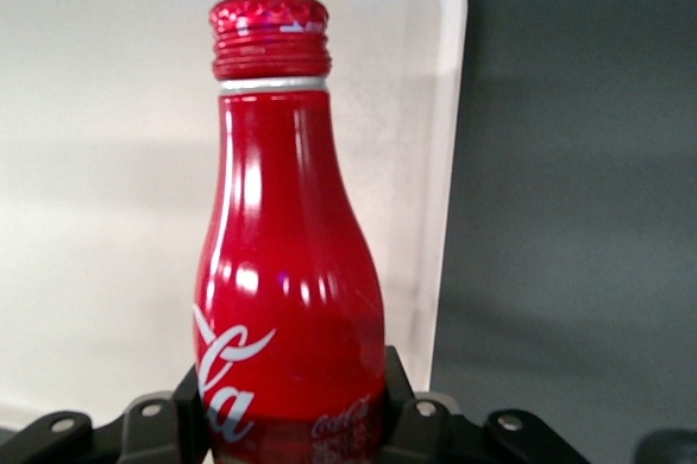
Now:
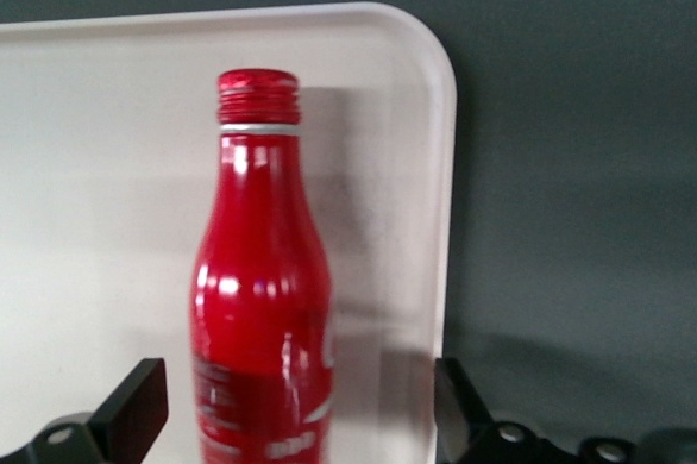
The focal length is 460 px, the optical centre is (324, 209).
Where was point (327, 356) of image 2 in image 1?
moved
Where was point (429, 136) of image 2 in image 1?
[440, 50]
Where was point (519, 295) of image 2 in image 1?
[513, 198]
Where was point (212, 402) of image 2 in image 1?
moved
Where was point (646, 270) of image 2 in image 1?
[625, 175]
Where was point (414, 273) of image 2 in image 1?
[420, 177]
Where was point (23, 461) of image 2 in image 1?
on the gripper
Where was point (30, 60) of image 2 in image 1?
out of view
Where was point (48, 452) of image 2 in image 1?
on the gripper
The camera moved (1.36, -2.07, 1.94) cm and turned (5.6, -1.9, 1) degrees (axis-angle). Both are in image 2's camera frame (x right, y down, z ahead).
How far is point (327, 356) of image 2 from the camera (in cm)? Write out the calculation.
Match in image 1: it moved, so can't triangulate
Depth ≈ 17.4 cm
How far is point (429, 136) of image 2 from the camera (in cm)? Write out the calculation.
Match in image 1: (440, 50)
Lens distortion: small
With the camera's turn undone = (440, 50) rotated by (-5.6, 1.9, -1) degrees = (450, 96)
Shift in y = 96 - 136 = -40 px
Pixels from centre = 96 - 209 = -113 px
Depth = (focal length · move down - pixels from centre · move ahead) / shift = (460 · (-2.07) - (-113) · 1.94) / (-40) = (-952.2 - (-219.22)) / (-40) = -732.98 / (-40) = 18.3 cm
